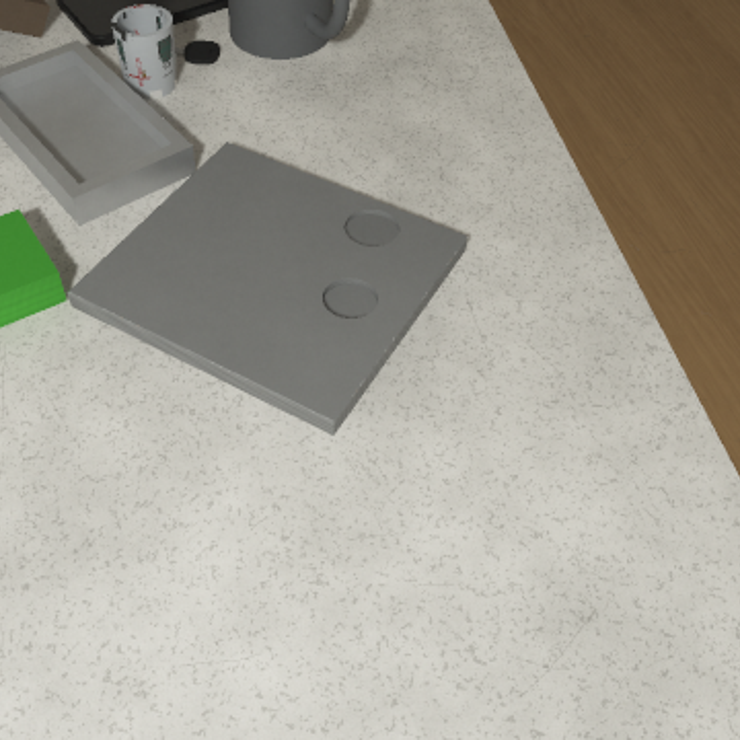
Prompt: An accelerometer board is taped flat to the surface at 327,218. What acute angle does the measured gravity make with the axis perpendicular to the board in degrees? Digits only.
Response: 0

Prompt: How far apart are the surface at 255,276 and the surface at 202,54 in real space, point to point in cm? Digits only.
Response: 21.3

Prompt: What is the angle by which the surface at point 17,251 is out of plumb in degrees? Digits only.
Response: 90

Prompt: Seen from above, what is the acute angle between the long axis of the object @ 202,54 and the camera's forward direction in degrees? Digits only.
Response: 88

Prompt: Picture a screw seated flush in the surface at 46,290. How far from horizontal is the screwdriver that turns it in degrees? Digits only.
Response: 1

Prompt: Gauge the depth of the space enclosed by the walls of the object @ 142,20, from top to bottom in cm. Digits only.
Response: 4.2

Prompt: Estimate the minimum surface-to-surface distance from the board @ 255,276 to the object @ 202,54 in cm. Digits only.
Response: 9.6

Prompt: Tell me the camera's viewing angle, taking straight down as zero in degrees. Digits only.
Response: 39

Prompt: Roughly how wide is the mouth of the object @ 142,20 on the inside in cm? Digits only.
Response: 3.0

